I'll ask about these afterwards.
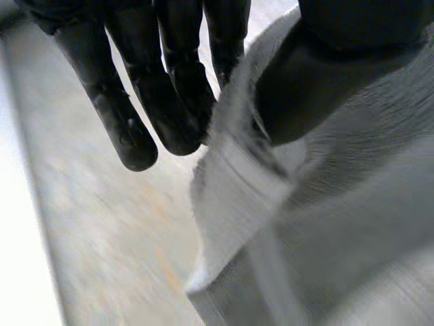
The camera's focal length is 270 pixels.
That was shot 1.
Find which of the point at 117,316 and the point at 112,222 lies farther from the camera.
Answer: The point at 112,222
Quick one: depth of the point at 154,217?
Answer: ~57.3 cm
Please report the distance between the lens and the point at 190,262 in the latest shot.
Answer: ~52.2 cm
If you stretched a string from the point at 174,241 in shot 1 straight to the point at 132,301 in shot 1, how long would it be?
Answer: ~13.6 cm
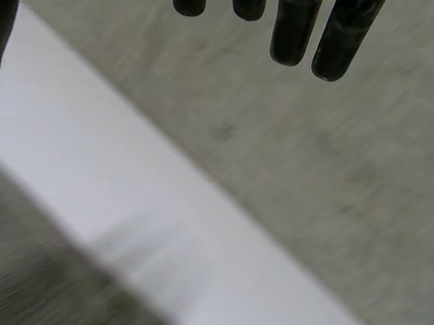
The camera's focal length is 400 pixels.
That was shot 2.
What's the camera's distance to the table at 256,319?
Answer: ~45.2 cm
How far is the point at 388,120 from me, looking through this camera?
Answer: ~54.5 cm
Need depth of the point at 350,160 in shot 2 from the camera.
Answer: ~56.5 cm
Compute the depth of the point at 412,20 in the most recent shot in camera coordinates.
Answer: ~52.1 cm
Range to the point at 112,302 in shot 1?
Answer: ~52.0 cm
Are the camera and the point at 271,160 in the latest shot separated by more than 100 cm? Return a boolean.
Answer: False
